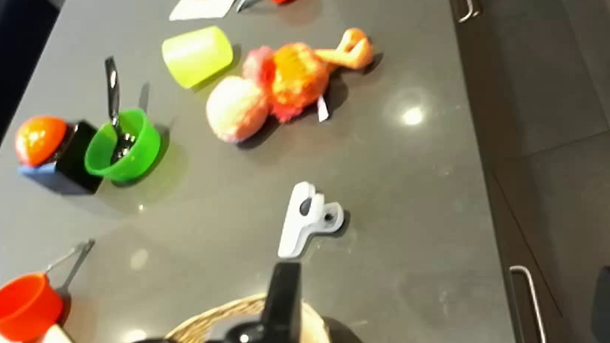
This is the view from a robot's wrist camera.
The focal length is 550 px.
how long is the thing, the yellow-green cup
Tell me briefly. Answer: Approximately 10.0 cm.
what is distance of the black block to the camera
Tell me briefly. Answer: Estimated at 79.6 cm.
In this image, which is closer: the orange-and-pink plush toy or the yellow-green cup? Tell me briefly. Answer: The orange-and-pink plush toy.
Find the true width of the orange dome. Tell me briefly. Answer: About 8.4 cm, judging by the image.
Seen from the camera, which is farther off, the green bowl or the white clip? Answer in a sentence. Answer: The green bowl is further.
